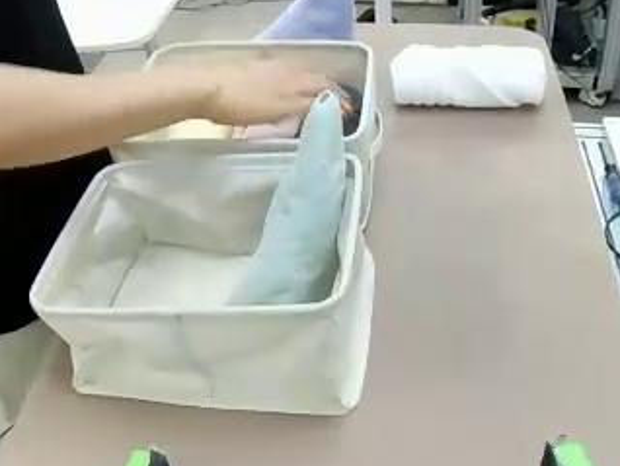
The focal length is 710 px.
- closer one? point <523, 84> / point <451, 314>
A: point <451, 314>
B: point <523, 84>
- A
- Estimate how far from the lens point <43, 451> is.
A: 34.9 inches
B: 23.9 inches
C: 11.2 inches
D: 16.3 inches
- B
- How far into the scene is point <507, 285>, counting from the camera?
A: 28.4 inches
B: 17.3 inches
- A
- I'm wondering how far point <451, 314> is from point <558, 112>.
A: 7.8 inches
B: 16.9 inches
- B
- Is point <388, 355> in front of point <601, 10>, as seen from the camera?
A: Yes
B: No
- A
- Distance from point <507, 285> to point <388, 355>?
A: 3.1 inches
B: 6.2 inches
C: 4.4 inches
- B
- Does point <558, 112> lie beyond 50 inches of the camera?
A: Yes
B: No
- B
